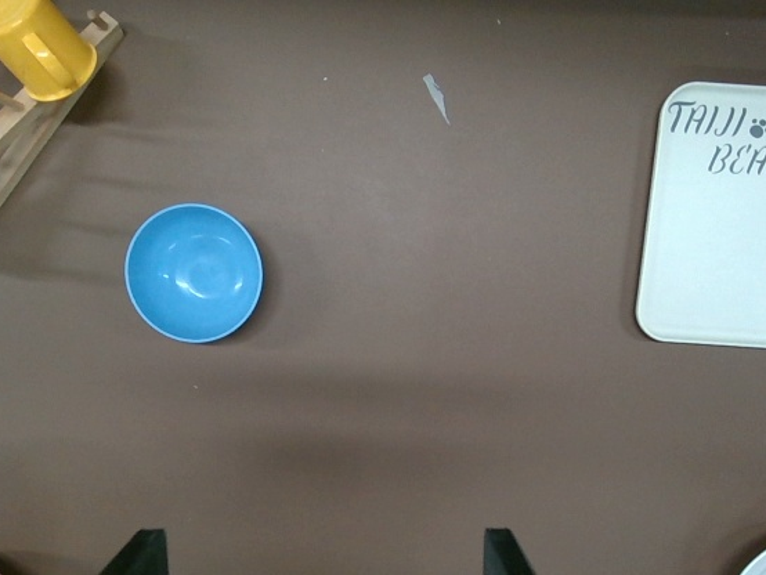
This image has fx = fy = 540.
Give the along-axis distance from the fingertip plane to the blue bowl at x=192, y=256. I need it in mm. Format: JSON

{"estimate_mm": 399}

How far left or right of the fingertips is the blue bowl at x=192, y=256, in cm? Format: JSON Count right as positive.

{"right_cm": -16.4}

